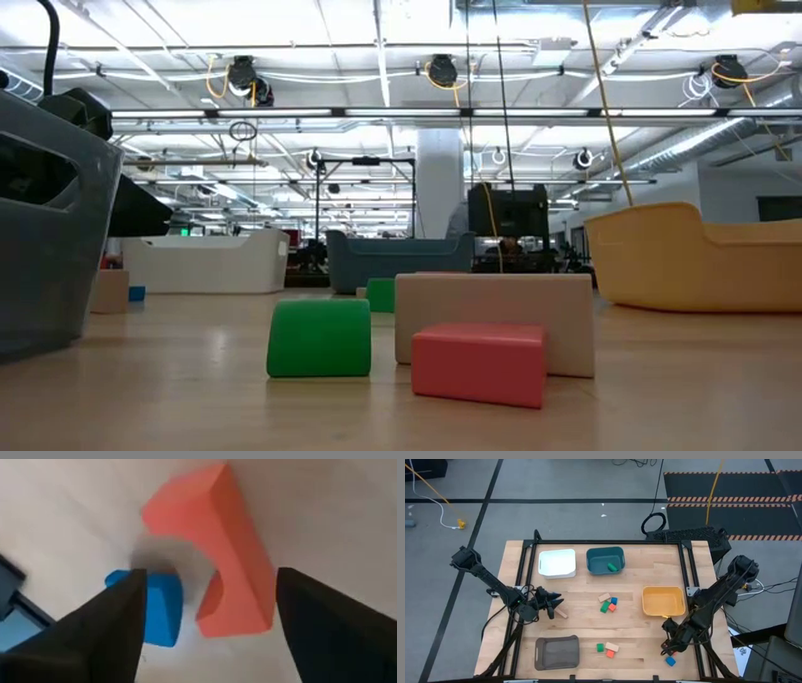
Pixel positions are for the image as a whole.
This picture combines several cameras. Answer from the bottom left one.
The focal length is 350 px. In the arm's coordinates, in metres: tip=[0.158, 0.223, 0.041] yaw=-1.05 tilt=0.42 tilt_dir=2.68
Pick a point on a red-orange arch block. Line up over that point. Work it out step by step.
Red-orange arch block: pixel (219, 542)
Spot straight below the gripper: (224, 549)
Gap right in the picture ≈ -0.002 m
Gap up in the picture ≈ 0.003 m
Picture right, in the arm's axes = (cos(yaw), sin(yaw)) = (cos(-1.05), sin(-1.05)) = (0.498, -0.867)
Picture up, in the arm's axes = (-sin(yaw), cos(yaw)) = (0.867, 0.498)
Move = gap right * picture right + gap up * picture up = -0.002 * (0.498, -0.867) + 0.003 * (0.867, 0.498) = (0.002, 0.003) m
Target = tip + move = (0.158, 0.223) + (0.002, 0.003) = (0.160, 0.226) m
Length of the move = sqrt(0.002^2 + 0.003^2) = 0.004 m
Lined up before moving (within 0.02 m)? 0.004 < 0.02, so yes
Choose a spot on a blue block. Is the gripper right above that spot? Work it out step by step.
Blue block: pixel (159, 609)
Spot straight below the gripper: (224, 549)
Gap right in the picture ≈ -0.028 m
Gap up in the picture ≈ -0.046 m
Picture right, in the arm's axes = (cos(yaw), sin(yaw)) = (cos(-1.05), sin(-1.05)) = (0.498, -0.867)
Picture up, in the arm's axes = (-sin(yaw), cos(yaw)) = (0.867, 0.498)
Move = gap right * picture right + gap up * picture up = -0.028 * (0.498, -0.867) + (-0.046) * (0.867, 0.498) = (-0.054, 0.001) m
Target = tip + move = (0.158, 0.223) + (-0.054, 0.001) = (0.104, 0.224) m
Length of the move = sqrt((-0.054)^2 + 0.001^2) = 0.054 m
Lined up (within 0.02 m)? 0.054 >= 0.02, so no
